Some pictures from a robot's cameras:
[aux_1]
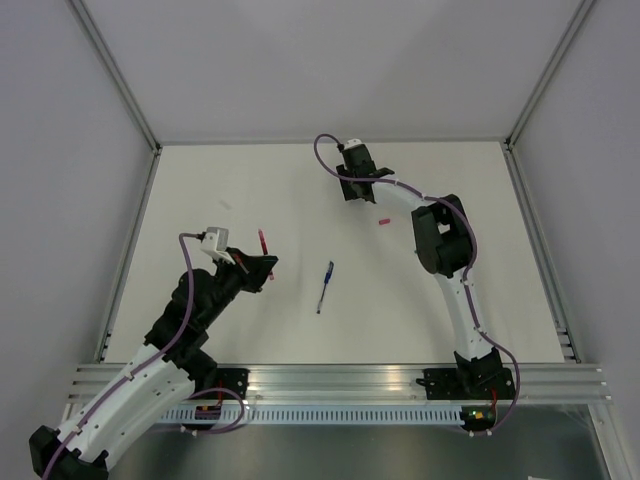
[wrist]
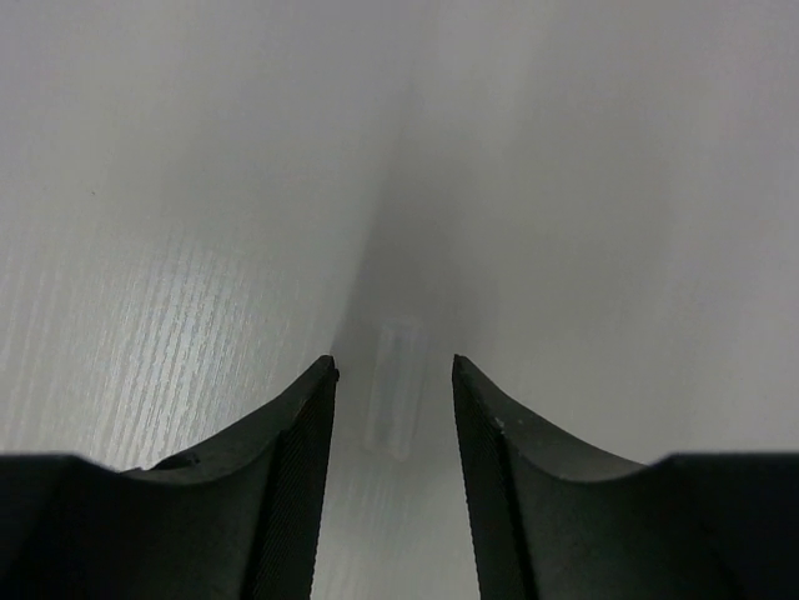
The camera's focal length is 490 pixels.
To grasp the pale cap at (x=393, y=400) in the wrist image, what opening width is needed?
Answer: 1.5 centimeters
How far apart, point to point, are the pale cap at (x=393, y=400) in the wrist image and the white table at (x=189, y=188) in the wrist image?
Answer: 9.1 centimeters
